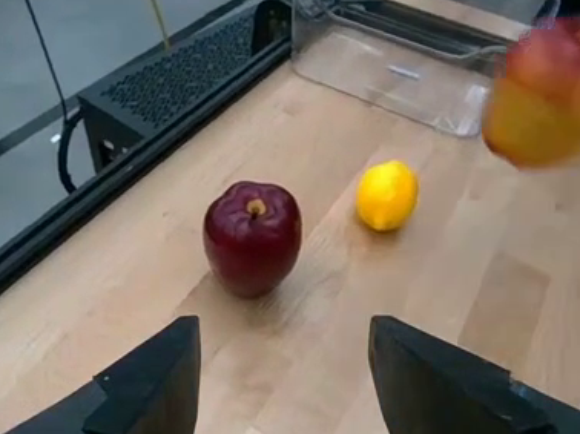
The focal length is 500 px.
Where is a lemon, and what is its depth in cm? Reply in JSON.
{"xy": [387, 184], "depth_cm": 41.1}
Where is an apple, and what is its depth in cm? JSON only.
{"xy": [252, 224], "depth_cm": 32.7}
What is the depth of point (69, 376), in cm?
33.4
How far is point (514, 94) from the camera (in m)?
0.286
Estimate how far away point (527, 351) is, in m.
0.367
